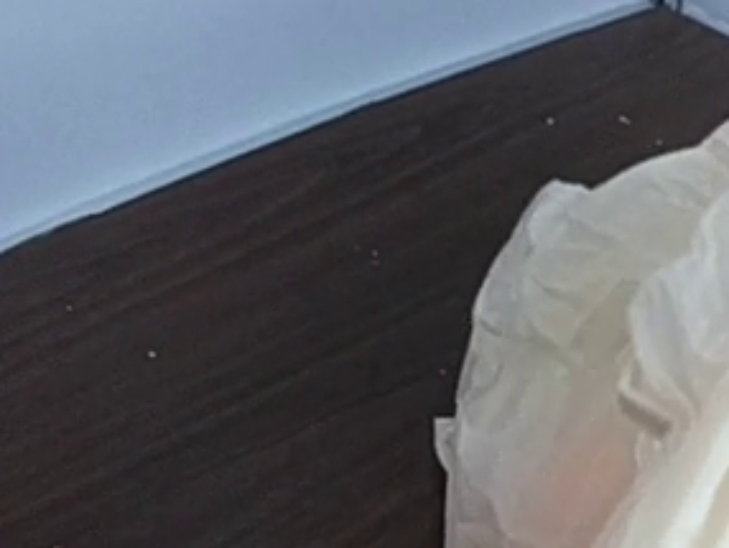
**depth from camera for point 87,457
No need to be exact. Say it as you would aloud.**
Forty centimetres.

**Is the camera more than 40 centimetres away from point 72,276?**
Yes.

**Give me the range from the camera to point 154,220. No need to be exact. Say it as you would aloud.**
Fifty-four centimetres.

**whether point 712,31 is farther from the viewer than point 312,228**
Yes.

